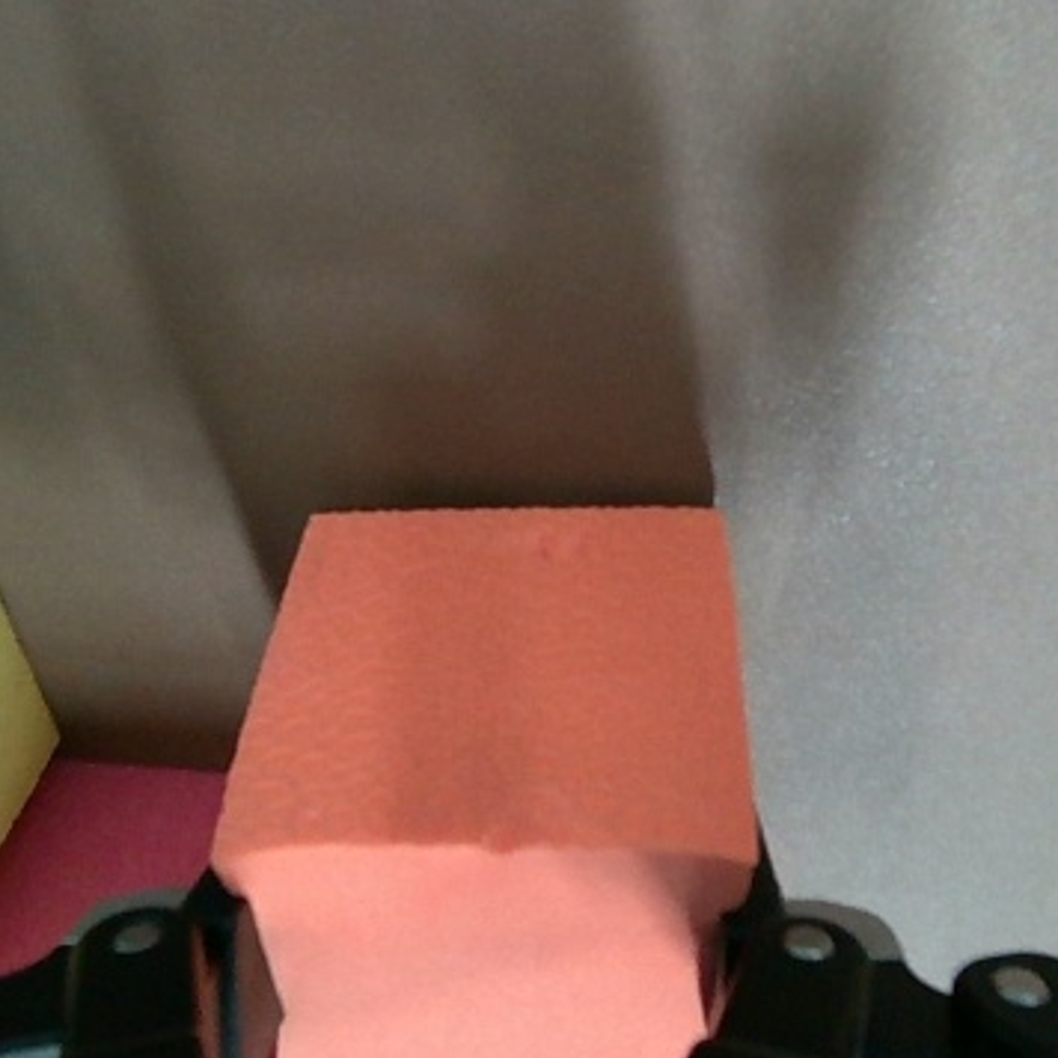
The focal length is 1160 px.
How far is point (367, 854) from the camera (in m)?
0.12
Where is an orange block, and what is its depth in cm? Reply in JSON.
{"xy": [488, 833], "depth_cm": 11.9}
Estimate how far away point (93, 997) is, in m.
0.10
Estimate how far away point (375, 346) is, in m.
0.15
